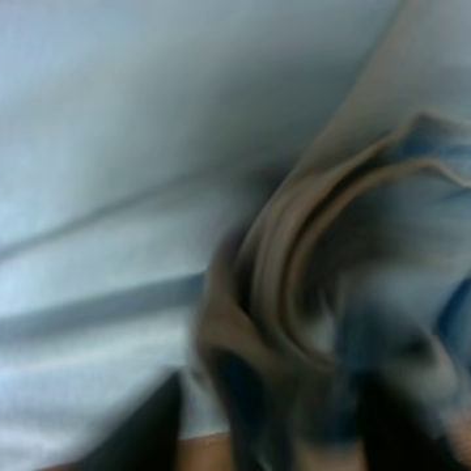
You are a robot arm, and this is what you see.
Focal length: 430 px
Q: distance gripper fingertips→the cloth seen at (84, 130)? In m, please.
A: About 0.096 metres from the cloth seen at (84, 130).
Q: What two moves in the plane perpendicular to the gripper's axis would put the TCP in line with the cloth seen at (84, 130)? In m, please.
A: Shift 0.058 metres left and 0.046 metres up.
